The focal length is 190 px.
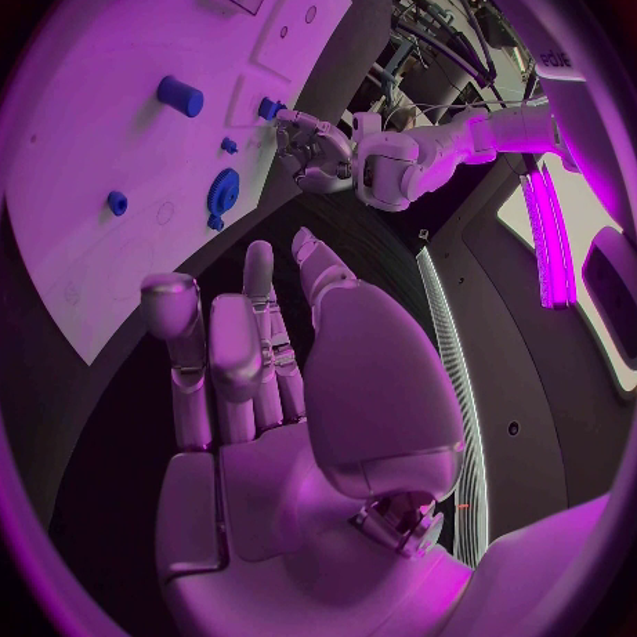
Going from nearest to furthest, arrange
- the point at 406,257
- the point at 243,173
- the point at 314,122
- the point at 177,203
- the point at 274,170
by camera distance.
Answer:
the point at 177,203 → the point at 314,122 → the point at 243,173 → the point at 274,170 → the point at 406,257

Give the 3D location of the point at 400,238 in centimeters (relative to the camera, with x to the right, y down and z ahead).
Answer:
(129.0, -100.6, 266.6)

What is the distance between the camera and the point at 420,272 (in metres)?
2.605

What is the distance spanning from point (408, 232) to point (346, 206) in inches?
54.72

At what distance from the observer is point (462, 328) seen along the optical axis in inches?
64.75

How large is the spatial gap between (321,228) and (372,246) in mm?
687

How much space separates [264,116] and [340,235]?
1428 millimetres

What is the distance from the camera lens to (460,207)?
7.170 feet

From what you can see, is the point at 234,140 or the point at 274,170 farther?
the point at 274,170

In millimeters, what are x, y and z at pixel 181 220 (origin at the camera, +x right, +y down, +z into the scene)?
(-173, -99, 184)

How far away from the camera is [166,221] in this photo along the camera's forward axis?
0.159 meters

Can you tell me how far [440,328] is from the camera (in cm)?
194.5

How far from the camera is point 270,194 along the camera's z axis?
454mm

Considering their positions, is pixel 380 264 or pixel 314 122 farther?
pixel 380 264

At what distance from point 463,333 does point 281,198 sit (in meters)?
2.001

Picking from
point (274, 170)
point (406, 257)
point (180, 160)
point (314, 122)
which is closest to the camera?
point (180, 160)

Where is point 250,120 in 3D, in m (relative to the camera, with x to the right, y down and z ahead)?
(-0.087, -0.206, 0.179)

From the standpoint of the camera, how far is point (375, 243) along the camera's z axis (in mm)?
1913

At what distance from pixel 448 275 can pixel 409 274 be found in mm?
544

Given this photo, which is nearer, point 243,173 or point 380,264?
point 243,173

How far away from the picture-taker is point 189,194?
6.79 inches

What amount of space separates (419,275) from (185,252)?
287.1 centimetres

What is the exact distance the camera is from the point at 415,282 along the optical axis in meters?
2.231
